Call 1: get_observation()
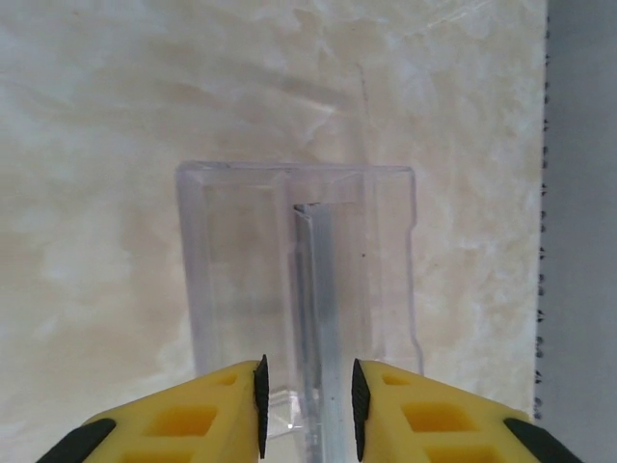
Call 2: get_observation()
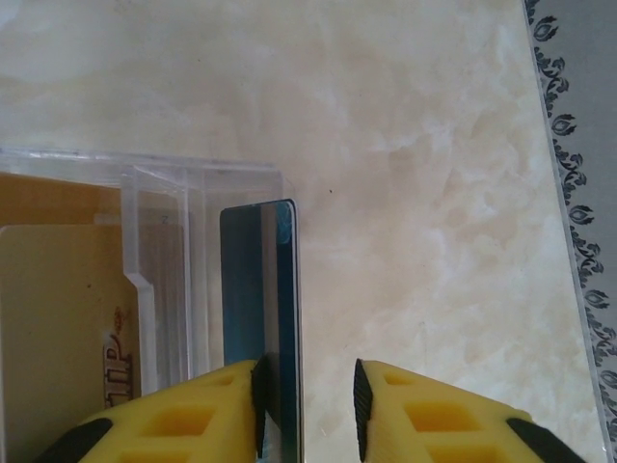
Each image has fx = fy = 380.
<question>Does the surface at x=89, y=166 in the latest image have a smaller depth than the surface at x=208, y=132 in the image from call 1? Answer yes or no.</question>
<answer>yes</answer>
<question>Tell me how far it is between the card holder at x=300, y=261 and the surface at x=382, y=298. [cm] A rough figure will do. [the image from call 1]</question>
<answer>6</answer>
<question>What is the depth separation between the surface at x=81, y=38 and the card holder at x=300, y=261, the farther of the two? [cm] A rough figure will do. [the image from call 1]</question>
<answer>5</answer>
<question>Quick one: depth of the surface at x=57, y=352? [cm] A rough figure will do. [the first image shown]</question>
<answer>13</answer>
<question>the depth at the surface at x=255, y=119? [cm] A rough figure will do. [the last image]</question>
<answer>13</answer>
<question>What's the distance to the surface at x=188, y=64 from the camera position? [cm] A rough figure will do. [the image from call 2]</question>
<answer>13</answer>
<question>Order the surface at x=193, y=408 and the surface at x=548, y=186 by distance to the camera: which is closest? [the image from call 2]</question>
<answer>surface at x=193, y=408</answer>
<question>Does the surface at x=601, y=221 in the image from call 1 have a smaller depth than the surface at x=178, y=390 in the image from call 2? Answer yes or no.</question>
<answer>no</answer>
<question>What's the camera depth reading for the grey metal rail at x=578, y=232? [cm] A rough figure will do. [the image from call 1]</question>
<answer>33</answer>
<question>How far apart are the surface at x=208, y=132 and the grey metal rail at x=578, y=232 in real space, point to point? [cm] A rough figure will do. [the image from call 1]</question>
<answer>33</answer>
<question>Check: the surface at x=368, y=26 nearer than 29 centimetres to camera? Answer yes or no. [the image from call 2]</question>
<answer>yes</answer>
